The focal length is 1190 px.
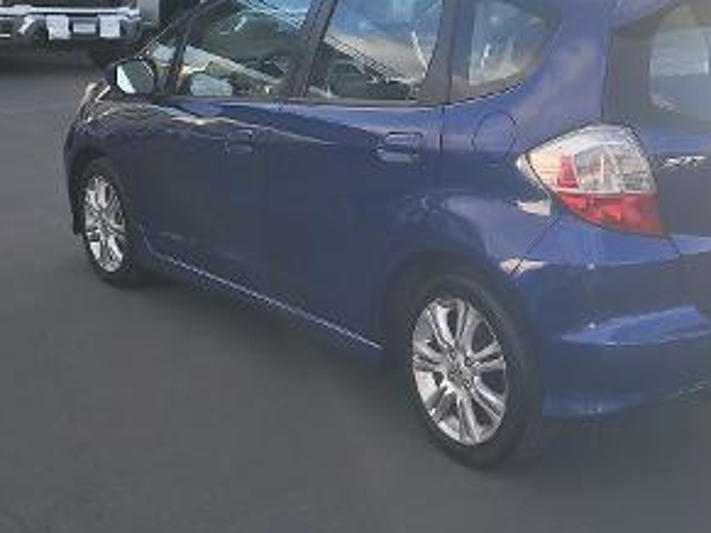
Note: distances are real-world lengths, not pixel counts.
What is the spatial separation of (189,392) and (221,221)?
2.50 ft

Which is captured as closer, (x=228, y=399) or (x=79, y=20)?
(x=228, y=399)

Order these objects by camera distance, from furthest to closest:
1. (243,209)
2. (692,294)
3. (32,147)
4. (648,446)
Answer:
(32,147) → (243,209) → (648,446) → (692,294)

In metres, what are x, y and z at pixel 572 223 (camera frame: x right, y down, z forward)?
(0.65, -0.13, 3.52)

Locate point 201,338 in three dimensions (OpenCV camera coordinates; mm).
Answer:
(-679, 318, 5398)

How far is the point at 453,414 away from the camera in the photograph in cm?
408

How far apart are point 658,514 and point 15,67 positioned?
48.8 feet

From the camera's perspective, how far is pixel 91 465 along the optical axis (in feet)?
13.7

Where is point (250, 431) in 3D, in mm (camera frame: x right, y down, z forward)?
(-377, 598, 4409)

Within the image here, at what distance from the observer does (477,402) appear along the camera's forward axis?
3976 millimetres

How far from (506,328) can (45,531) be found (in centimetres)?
154

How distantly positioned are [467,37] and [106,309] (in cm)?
265

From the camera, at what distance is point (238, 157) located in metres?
4.91

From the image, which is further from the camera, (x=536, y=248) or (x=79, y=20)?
(x=79, y=20)

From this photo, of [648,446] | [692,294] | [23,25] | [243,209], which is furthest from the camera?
[23,25]

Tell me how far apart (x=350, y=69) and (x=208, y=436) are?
1.44 metres

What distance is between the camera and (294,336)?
5383 millimetres

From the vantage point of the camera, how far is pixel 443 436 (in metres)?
4.11

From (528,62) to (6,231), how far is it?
458 centimetres

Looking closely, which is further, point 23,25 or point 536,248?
point 23,25

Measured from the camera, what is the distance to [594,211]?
3.50m

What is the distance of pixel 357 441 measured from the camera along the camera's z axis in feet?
14.0

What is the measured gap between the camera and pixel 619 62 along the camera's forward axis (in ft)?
11.7
